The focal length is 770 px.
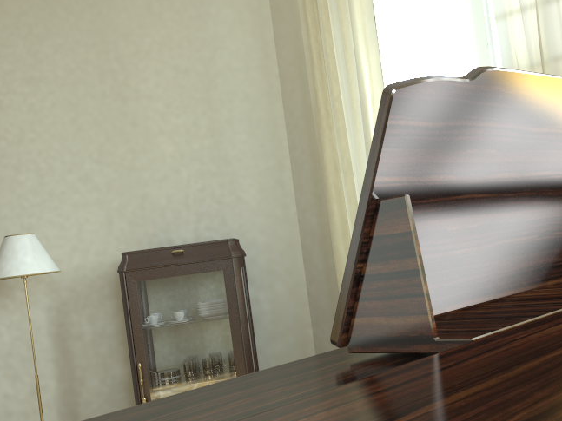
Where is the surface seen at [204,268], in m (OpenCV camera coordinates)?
(-0.41, 0.31, 4.17)

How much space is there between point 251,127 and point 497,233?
153 inches

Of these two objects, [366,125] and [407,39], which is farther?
[407,39]

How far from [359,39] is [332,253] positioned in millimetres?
1263

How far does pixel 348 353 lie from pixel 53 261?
12.3 ft

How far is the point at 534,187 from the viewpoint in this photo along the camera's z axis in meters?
0.96

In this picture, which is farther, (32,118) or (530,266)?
(32,118)

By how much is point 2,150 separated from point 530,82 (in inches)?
172

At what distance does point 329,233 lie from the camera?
454 cm

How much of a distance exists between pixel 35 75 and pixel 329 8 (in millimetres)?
1860

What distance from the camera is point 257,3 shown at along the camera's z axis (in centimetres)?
480

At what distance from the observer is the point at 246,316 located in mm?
4186

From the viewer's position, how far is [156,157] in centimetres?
475

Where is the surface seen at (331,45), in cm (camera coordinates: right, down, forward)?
(28, -91, 425)

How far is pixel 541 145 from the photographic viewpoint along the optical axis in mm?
934

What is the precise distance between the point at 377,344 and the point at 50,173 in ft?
14.1

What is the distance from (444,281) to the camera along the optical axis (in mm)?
872

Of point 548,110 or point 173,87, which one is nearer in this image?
point 548,110

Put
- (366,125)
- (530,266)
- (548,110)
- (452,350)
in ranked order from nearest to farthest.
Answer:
(452,350) < (548,110) < (530,266) < (366,125)

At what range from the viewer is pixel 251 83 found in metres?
4.77

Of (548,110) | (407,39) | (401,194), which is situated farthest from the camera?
(407,39)

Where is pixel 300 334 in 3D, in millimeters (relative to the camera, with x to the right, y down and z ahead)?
(123, 758, 4683)

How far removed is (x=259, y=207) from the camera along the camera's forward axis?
4.73 meters
